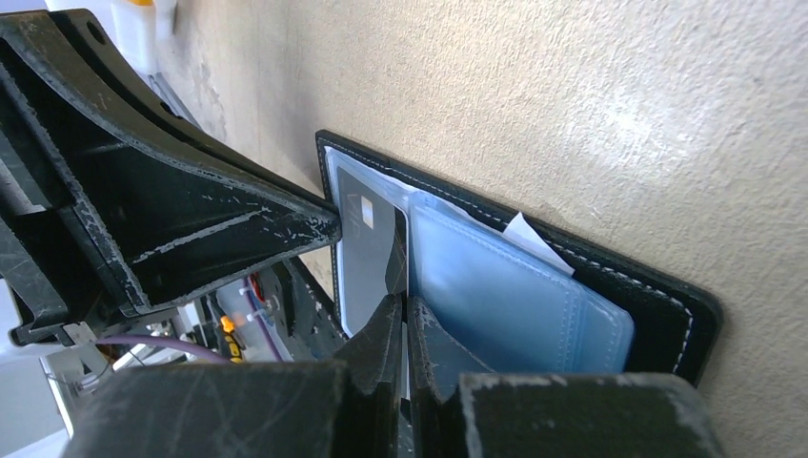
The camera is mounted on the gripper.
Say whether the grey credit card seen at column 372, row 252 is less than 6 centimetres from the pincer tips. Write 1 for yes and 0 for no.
1
